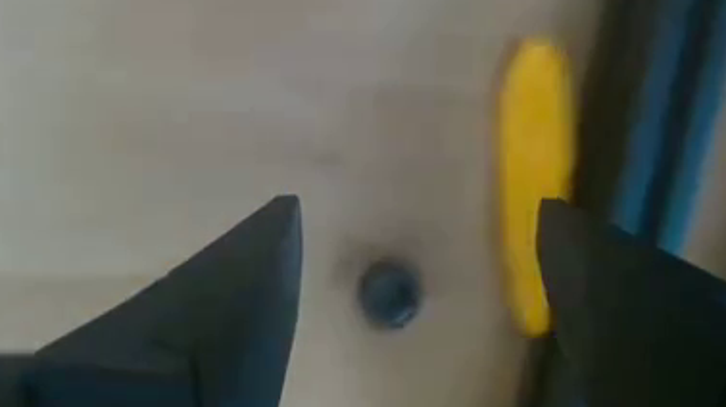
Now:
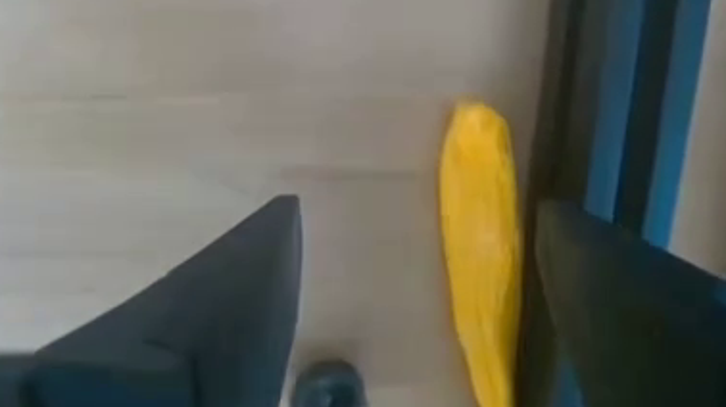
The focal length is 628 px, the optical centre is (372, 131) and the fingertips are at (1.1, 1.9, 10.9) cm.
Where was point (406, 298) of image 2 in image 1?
[462, 211]
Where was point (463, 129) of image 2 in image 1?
[529, 60]
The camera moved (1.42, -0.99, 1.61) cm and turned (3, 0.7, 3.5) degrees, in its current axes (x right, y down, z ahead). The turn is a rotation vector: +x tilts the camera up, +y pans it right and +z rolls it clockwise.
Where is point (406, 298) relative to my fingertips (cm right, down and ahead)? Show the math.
Same point in image 1: (462, 211)
Lens distortion: small
With the camera's turn undone = (462, 211) rotated by (-3, -0.7, -3.5) degrees = (461, 239)
Parallax in y = 239 - 298 = -59 px
Pixels from centre = 239 - 131 = 108 px
Depth = (focal length · move down - pixels from centre · move ahead) / parallax = (628 · (-0.99) - 108 · 1.61) / (-59) = (-621.72 - 173.88) / (-59) = -795.6 / (-59) = 13.5 cm
Right of the camera = (x - centre x) · depth / focal length = (406 - 372) · 13.5 / 628 = 0.7 cm
Down from the camera = (y - centre y) · depth / focal length = (298 - 131) · 13.5 / 628 = 3.6 cm
From the fingertips = (right, down, depth) - fingertips = (0.7, 3.6, 13.5) - (1.1, 1.9, 10.9) = (-0.4, 1.7, 2.6) cm
Would closing now pinch that exact spot? no
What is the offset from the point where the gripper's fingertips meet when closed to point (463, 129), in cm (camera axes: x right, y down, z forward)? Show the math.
Same point in image 1: (529, 60)
Lens distortion: small
With the camera's turn undone = (529, 60) rotated by (-3, -0.7, -3.5) degrees = (517, 84)
Parallax in x = 517 - 463 = 54 px
Pixels from centre = 517 - 372 = 145 px
Depth = (focal length · move right - pixels from centre · move ahead) / parallax = (628 · 1.42 - 145 · 1.61) / 54 = (891.76 - 233.45) / 54 = 658.31 / 54 = 12.2 cm
Right of the camera = (x - centre x) · depth / focal length = (463 - 372) · 12.2 / 628 = 1.8 cm
Down from the camera = (y - centre y) · depth / focal length = (129 - 131) · 12.2 / 628 = 0.0 cm
From the fingertips = (right, down, depth) - fingertips = (1.8, 0.0, 12.2) - (1.1, 1.9, 10.9) = (0.7, -1.9, 1.3) cm
Would closing now pinch that exact spot? no
